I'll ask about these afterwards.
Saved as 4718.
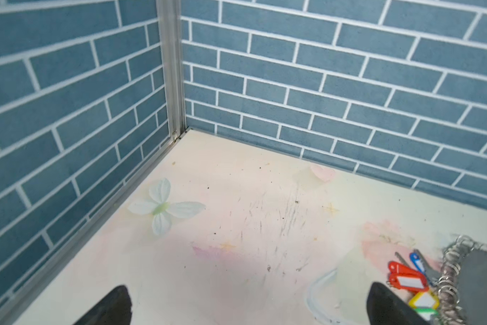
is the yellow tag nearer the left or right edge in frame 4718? right
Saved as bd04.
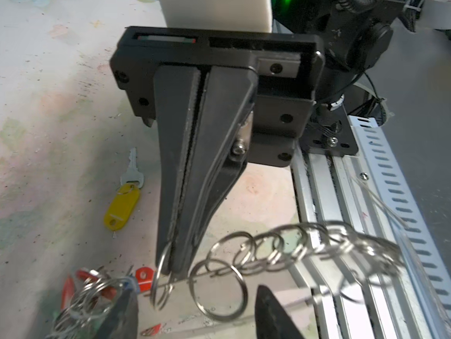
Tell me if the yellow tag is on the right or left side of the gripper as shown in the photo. left
